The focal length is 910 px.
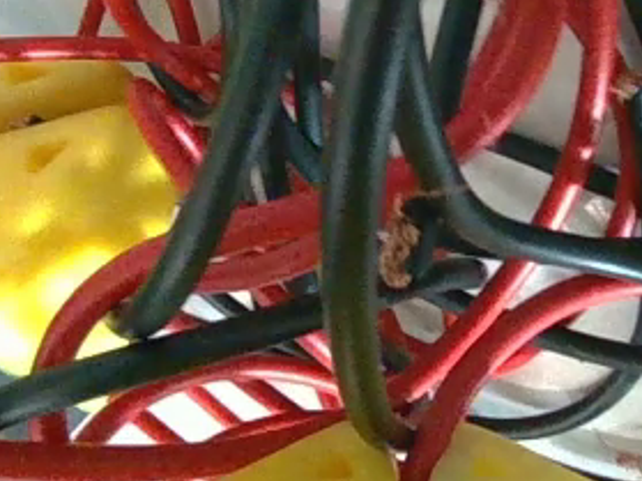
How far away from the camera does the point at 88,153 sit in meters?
0.120

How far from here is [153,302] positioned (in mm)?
75

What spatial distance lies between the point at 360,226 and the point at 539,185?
0.057 metres

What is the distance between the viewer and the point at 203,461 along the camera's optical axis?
0.282 ft

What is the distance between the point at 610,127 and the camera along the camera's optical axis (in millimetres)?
100

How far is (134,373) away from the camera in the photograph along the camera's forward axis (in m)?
0.084

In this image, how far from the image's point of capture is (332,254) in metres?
0.063

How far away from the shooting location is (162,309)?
0.075 meters

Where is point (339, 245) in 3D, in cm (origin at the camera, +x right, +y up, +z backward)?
(0.1, 0.0, -6.2)

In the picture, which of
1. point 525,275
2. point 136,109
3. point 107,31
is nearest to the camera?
point 525,275

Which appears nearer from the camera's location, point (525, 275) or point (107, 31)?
point (525, 275)

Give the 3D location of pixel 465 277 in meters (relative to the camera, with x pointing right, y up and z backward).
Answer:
(0.017, -0.004, -0.104)

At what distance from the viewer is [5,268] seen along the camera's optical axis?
0.111 meters

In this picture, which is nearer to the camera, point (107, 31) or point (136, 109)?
point (136, 109)

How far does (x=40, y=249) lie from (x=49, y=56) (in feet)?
0.096

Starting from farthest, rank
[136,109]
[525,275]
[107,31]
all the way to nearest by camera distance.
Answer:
[107,31] > [136,109] > [525,275]

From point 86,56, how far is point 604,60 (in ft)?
0.242

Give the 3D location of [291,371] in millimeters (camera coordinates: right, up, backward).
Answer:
(-4, -19, -134)

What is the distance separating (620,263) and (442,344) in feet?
0.074

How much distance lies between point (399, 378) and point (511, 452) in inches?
0.79

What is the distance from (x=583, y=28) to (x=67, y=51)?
72 mm

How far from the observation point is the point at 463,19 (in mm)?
81
